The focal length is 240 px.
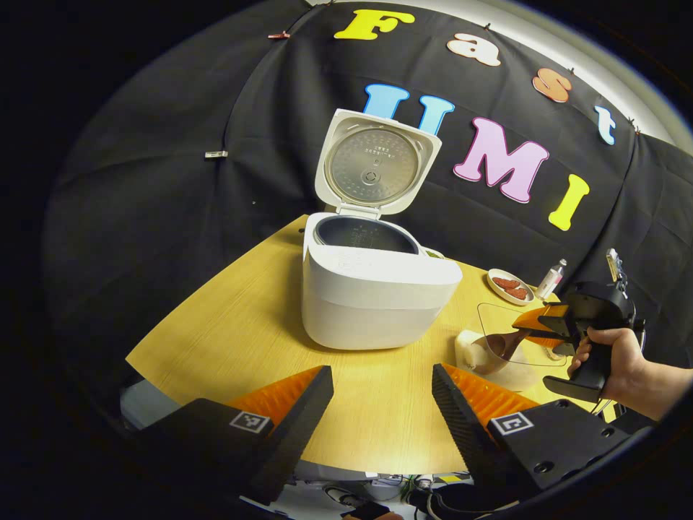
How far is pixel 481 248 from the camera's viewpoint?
0.81 m

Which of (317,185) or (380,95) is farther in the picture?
(380,95)

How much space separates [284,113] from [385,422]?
1.01m

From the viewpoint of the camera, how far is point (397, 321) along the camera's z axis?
1.021 feet

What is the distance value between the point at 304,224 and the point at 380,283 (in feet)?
1.96

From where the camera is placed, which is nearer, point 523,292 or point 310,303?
point 310,303

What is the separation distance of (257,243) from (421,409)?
0.91m

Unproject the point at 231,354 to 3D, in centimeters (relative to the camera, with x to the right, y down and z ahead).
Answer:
(-18.8, 16.4, 30.4)

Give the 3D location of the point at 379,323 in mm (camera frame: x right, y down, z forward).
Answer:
(44, 100, 306)

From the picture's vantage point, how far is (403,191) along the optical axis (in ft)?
1.60

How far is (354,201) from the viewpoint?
19.31 inches

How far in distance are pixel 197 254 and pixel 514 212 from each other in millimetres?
1285

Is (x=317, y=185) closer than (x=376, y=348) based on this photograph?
No

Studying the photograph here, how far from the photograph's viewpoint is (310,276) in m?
0.28

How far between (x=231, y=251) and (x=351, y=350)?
0.79 m

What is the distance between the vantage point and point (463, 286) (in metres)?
0.65

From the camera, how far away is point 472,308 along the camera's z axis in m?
0.54

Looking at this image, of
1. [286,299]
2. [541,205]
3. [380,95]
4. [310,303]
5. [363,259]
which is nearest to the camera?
[363,259]

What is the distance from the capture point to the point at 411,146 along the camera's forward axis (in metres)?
0.41

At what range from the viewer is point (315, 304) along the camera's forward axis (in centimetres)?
29.5

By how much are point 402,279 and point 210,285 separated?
39.9 cm

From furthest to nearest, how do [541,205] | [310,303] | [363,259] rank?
[541,205]
[310,303]
[363,259]

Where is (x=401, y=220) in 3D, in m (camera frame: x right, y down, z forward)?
(0.201, -0.166, 0.821)
